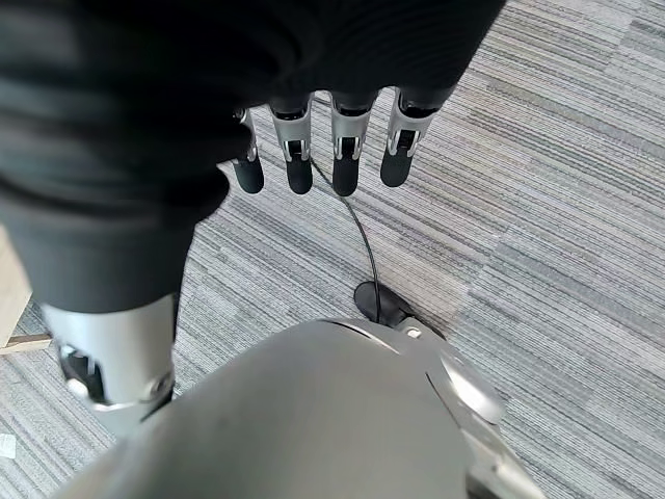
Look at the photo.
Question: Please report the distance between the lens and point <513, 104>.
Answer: It's 52.9 centimeters away.

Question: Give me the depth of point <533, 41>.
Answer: About 53.0 centimeters from the camera.

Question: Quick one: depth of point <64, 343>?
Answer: It's about 7.0 centimeters away.

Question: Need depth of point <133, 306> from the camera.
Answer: Its depth is about 6.6 centimeters.

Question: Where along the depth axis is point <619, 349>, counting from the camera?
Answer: Approximately 47.1 centimeters.

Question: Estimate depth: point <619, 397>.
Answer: It's 46.8 centimeters away.

